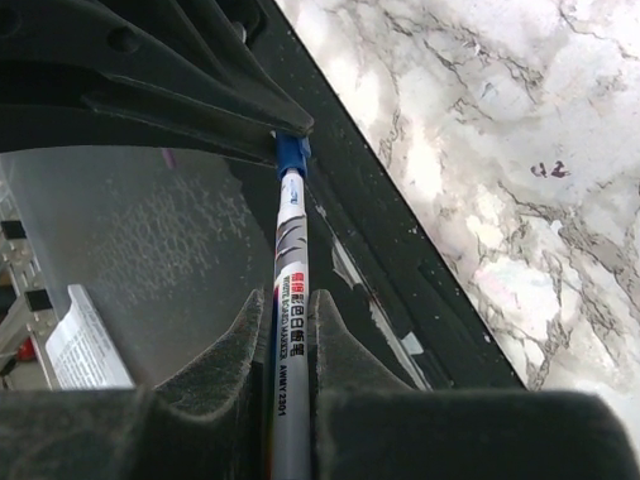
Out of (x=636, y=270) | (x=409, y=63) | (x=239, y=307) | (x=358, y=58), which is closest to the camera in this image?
(x=636, y=270)

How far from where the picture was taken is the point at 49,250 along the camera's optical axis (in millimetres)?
667

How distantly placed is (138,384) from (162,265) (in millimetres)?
150

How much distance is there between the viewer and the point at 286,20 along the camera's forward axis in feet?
1.34

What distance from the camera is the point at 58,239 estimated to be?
2.134 ft

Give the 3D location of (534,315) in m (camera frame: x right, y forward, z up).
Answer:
(0.134, 0.310, -0.047)

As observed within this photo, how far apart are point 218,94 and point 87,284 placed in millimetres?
523

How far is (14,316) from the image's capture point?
26.99 inches

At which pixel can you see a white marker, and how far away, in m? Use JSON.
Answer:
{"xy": [291, 248], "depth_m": 0.154}

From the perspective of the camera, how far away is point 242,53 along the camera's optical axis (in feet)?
0.63

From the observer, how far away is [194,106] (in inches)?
7.14

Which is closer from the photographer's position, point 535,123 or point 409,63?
point 535,123

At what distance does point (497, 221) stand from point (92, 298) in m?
0.50

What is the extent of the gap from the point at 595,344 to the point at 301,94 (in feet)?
0.91

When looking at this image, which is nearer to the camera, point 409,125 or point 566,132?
point 566,132

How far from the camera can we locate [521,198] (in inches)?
12.21

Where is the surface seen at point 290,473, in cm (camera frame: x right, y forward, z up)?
(-0.5, 9.0, -4.2)

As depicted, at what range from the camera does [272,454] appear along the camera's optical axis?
96 mm
